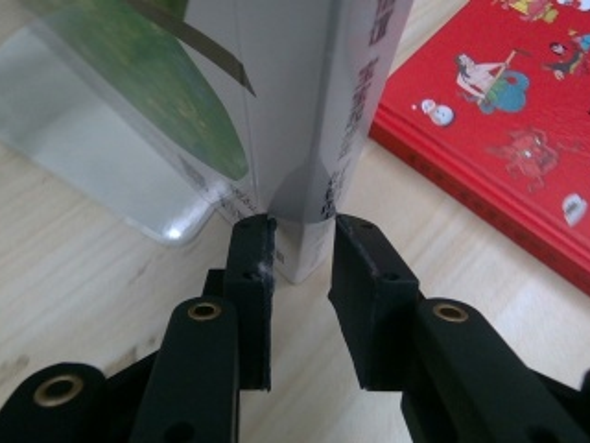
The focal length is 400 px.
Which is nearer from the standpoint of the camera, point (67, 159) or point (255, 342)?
point (255, 342)

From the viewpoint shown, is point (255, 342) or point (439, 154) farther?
point (439, 154)

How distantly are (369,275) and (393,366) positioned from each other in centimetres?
1.9

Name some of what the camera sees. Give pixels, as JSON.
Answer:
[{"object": "clear rack", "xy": [70, 157]}, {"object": "thin grey book", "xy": [310, 137]}]

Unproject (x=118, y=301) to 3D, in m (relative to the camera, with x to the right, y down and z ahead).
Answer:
(-0.062, 0.028, 0.138)

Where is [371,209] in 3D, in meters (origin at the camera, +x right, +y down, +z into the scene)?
(0.029, -0.005, 0.156)

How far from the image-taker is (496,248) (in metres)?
0.15

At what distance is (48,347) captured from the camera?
13.1cm

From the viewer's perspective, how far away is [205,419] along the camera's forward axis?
48mm

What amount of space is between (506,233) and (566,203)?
22mm

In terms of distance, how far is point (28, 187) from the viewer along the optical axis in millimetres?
153

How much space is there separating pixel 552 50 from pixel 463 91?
4.7cm

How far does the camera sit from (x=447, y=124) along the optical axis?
0.16 meters

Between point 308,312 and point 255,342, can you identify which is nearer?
point 255,342

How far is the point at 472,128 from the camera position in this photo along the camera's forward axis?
0.16 m

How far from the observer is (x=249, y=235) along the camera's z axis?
3.47 inches

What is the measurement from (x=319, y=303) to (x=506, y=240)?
0.243 feet

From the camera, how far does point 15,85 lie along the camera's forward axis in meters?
0.17
